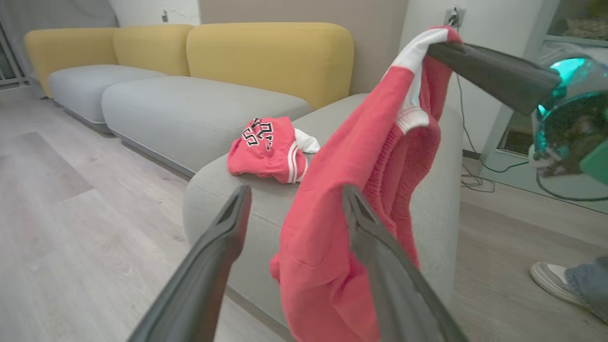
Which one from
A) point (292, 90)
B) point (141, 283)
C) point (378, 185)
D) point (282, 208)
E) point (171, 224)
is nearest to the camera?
point (378, 185)

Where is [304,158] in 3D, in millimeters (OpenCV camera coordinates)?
(5, -8, 460)

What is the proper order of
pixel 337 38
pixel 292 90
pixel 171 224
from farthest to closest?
pixel 292 90 → pixel 337 38 → pixel 171 224

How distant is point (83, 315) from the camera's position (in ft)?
1.829

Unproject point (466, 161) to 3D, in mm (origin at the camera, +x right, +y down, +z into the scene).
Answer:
(978, -8, 1354)

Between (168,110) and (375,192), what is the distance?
1.069 meters

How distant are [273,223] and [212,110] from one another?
2.174 ft

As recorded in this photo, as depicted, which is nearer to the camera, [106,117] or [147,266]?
[147,266]

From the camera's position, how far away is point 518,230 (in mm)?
860

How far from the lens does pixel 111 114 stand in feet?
4.282

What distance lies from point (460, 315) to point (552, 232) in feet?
2.090

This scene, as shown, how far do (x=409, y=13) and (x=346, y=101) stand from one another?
0.716 m

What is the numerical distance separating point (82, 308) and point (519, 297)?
120.7 centimetres

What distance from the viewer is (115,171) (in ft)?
3.819

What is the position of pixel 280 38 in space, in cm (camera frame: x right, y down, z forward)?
(-10.8, -64.2, 119.0)

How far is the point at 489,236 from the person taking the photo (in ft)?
2.726

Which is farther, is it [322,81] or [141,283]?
[322,81]

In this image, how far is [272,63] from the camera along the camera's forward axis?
125.5 cm

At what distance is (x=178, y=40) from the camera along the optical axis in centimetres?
166.0

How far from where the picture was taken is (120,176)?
3.697 ft

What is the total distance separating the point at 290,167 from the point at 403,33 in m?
1.318

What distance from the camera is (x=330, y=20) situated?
4.196ft

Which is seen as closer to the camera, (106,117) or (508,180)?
(508,180)
